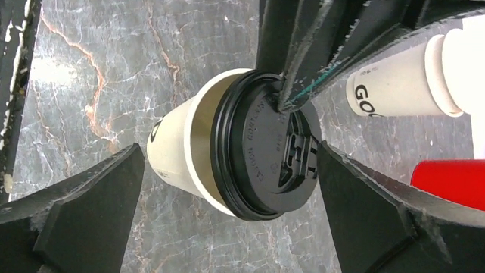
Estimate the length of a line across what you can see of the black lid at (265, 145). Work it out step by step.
Real span ≈ 8.8 cm
Endpoints: (258, 220), (272, 73)
Span in pixels = √((272 - 258)² + (220 - 73)²) = 148 px
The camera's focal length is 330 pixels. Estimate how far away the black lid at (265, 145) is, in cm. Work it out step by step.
Depth = focal length × real span / span in pixels = 330 × 8.8 / 148 = 19.6 cm
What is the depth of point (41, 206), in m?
0.079
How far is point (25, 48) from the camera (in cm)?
23.5
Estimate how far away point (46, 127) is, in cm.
23.6
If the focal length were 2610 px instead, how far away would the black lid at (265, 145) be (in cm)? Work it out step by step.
Depth = focal length × real span / span in pixels = 2610 × 8.8 / 148 = 155.2 cm
